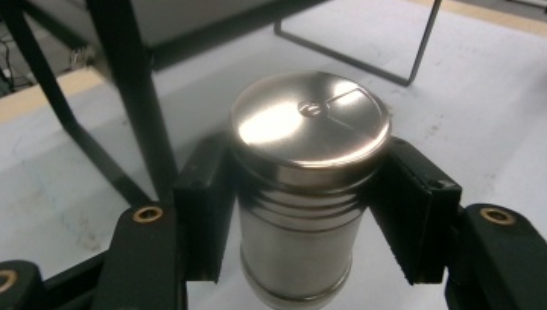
**Depth reading at point (277, 46)?**
About 448mm.

**Which is farther from the spot the photo was taken from, the shiny steel canister at pixel (304, 192) or point (245, 40)?**
Point (245, 40).

**Depth to point (395, 230), please.**
About 85mm.

**How do point (22, 190) and point (353, 180) compare, which is closer to the camera?**
Point (353, 180).

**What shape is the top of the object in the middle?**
Round, like a disc

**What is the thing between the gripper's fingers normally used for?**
It looks like a lidded container, normally used for holding things such as dry food or seasoning.

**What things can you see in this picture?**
Metal canister, black gripper fingers, dark metal frames, pale surface, some cables

